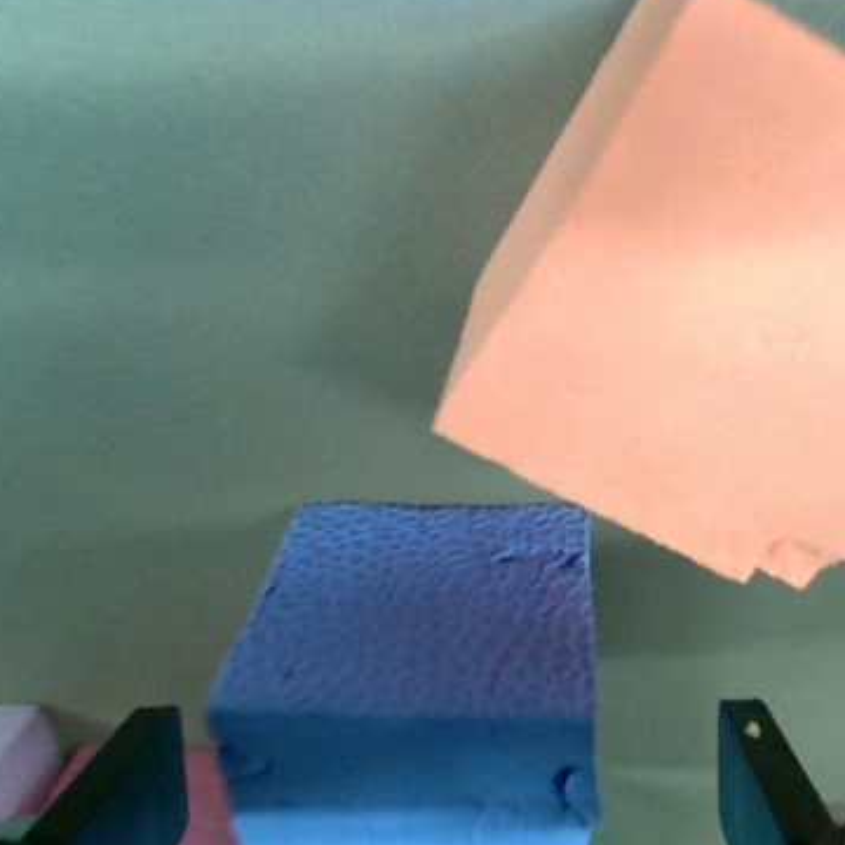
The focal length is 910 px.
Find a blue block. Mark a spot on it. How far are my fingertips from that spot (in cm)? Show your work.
Where the fingertips would meet: at (454, 714), depth: about 16.4 cm
Blue block: at (402, 702), depth: about 13.6 cm
Forward = object depth - fingertip depth = 13.6 - 16.4 = -2.8 cm
Right of the fingertips: about -0.6 cm
Down from the fingertips: about -1.2 cm
Straight-line distance = sqrt(forward^2 + right^2 + down^2) = sqrt((-2.8)^2 + (-0.6)^2 + (-1.2)^2) = 3.1 cm
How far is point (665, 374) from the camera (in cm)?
11.1
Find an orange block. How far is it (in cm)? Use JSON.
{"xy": [768, 285], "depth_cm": 10.5}
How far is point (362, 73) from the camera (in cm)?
15.4
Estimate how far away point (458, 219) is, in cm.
16.4
